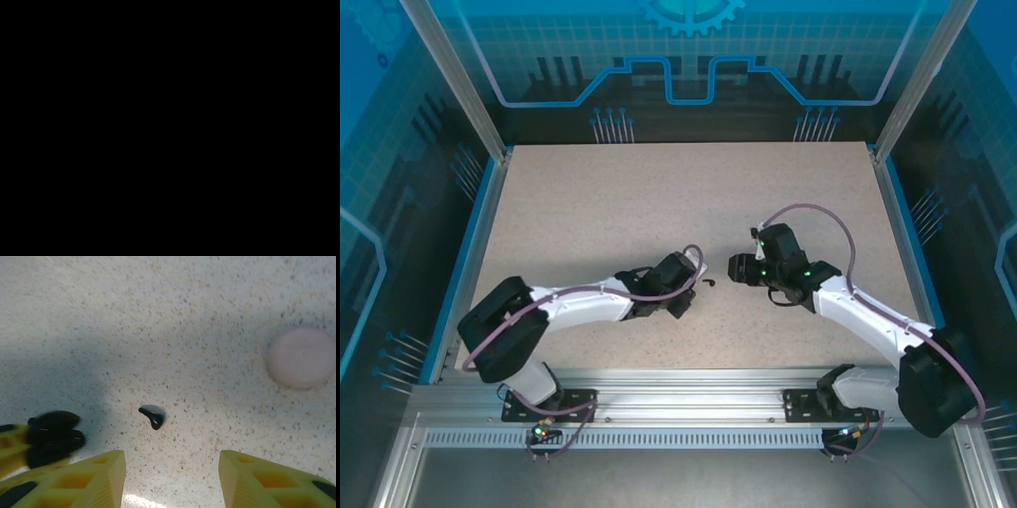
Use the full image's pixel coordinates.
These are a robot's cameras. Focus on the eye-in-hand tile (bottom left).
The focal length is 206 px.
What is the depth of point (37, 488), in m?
0.061
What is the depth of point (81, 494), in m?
0.058
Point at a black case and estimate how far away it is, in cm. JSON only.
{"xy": [157, 422], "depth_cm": 20.8}
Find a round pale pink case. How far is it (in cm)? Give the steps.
Position in the image: (304, 357)
Edge pixels: (300, 327), (300, 388)
Size in the image = 388 - 327 = 61 px
Real size ≈ 4.7 cm
Depth = focal length · real size / size in the image = 206 · 4.7 / 61 = 15.9 cm
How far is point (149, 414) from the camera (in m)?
0.214
